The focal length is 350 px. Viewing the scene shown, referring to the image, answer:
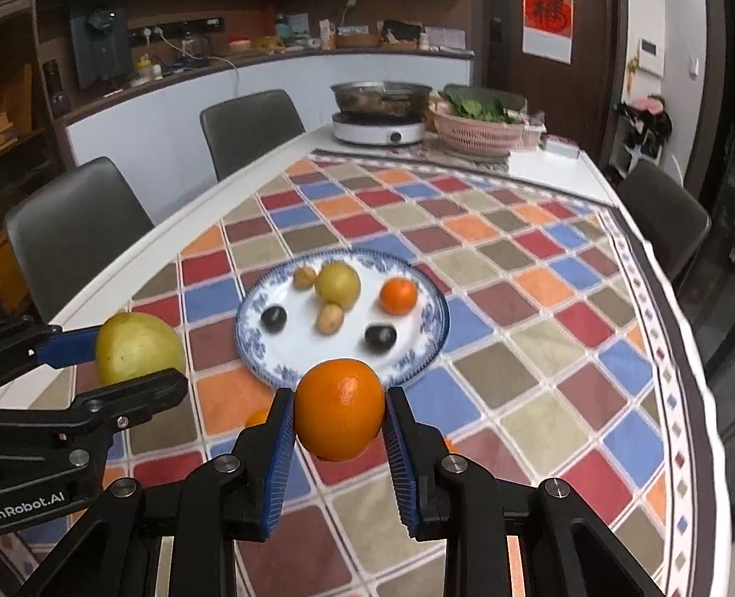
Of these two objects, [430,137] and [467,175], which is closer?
[467,175]

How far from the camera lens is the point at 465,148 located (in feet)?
2.447

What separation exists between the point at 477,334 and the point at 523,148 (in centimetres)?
80.4

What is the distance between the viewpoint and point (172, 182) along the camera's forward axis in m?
1.068

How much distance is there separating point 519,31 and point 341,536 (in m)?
2.558

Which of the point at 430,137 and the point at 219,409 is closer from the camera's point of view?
the point at 219,409

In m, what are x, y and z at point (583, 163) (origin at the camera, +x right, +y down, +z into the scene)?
(0.669, -0.412, 0.874)

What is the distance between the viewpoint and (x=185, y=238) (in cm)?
50.8

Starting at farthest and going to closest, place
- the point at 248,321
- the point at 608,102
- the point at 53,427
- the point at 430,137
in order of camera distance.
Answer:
1. the point at 608,102
2. the point at 430,137
3. the point at 248,321
4. the point at 53,427

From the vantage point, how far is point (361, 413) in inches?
3.98

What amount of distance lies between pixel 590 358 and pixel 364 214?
0.389m

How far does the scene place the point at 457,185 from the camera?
25.41 inches

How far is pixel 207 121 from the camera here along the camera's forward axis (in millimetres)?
812

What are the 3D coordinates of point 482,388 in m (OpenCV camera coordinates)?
(0.106, 0.082, 0.303)

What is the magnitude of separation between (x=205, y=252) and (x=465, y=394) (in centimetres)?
40.0

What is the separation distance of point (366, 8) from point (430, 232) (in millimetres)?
2069

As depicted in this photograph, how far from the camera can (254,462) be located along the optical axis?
0.074 meters

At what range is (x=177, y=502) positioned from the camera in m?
0.060

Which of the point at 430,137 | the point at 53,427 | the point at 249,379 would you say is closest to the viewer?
the point at 53,427

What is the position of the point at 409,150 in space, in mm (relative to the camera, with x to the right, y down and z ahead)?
(109, -366, 817)

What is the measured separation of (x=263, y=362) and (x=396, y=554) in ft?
0.665

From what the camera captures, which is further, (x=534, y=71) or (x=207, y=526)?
(x=534, y=71)

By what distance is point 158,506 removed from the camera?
5.7 cm
